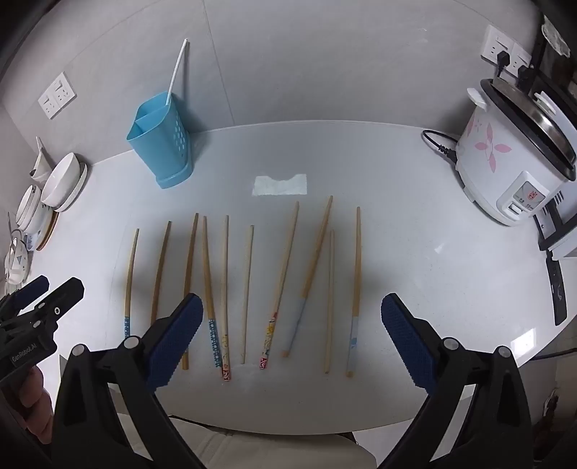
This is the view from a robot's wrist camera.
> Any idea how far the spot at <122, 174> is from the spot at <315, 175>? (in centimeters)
It comes to 46.6 cm.
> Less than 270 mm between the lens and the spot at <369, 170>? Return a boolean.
False
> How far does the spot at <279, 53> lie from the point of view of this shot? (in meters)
Roughly 0.291 m.
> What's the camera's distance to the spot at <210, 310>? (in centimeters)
27.0 cm from the camera.
